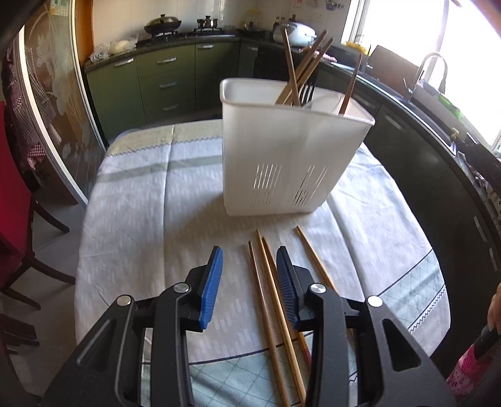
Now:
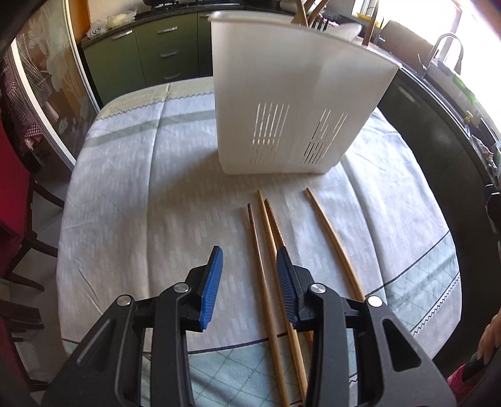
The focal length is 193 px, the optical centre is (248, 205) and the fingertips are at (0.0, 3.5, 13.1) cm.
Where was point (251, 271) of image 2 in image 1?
[253, 294]
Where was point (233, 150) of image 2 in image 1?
[237, 200]
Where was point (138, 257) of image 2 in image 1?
[157, 285]
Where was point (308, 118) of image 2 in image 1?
[297, 173]
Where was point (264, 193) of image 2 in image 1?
[261, 231]
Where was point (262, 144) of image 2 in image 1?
[260, 194]
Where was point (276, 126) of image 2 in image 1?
[271, 180]
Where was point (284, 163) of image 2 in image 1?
[278, 207]
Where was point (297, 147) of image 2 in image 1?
[288, 195]
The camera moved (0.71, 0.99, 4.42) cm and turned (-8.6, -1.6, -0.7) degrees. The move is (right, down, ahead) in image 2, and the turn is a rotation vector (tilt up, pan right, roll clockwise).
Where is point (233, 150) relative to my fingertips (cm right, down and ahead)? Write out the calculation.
Match in image 1: (237, 200)
Lens distortion: small
Corrected for the turn = (237, 200) rotated by (8.6, 1.6, 0.7) degrees = (243, 171)
Parallax in y = 171 - 150 = 21 px
Pixels from centre = 171 - 205 = -34 px
Depth = (focal length * move down - pixels from centre * move ahead) / parallax = (193 * 0.99 - (-34) * 4.42) / 21 = (191.07 - (-150.28)) / 21 = 341.35 / 21 = 16.3 cm
Right of the camera = (x - centre x) * depth / focal length = (233 - 248) * 16.3 / 193 = -1.3 cm
Down from the camera = (y - centre y) * depth / focal length = (150 - 205) * 16.3 / 193 = -4.6 cm
Offset = (right, down, depth) - fingertips = (-1.3, -4.6, 16.3) - (0.0, 3.5, 13.1) = (-1.3, -8.1, 3.2) cm
Would closing now pinch that exact spot? no
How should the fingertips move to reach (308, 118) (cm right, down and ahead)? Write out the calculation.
Match in image 1: (297, 173)
Lens distortion: too large to triangulate
Depth ≈ 13.9 cm
Right of the camera ≈ 4.8 cm
Down from the camera ≈ -6.9 cm
Offset = (right, down, depth) - fingertips = (4.8, -6.9, 13.9) - (0.0, 3.5, 13.1) = (4.8, -10.4, 0.8) cm
Would closing now pinch that exact spot? no
